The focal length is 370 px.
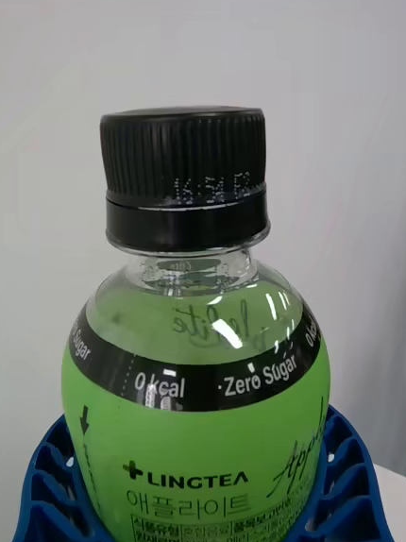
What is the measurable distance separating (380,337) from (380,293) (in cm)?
10.4

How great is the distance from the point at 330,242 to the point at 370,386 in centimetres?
37.8

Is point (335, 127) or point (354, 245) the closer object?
point (335, 127)

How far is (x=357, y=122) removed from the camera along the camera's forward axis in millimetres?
567

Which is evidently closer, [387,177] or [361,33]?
[361,33]

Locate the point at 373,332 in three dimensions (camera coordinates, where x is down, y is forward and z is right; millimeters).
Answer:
(122, 728, 337)

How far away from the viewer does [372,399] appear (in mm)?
781

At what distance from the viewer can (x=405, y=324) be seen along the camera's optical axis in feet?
2.802

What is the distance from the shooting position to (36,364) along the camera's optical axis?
0.923 ft

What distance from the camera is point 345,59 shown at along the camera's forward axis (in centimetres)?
51.8

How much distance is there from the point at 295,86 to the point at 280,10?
80 mm

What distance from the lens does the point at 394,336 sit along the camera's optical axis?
0.816 metres

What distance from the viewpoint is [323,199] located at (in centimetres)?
53.3

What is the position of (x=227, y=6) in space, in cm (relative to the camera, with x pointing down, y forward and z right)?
(-25.4, 35.6, 2.3)

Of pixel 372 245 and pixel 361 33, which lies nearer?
pixel 361 33

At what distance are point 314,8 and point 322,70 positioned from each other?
6.9 centimetres

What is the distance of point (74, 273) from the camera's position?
0.290 metres

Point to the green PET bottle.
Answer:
(202, 426)
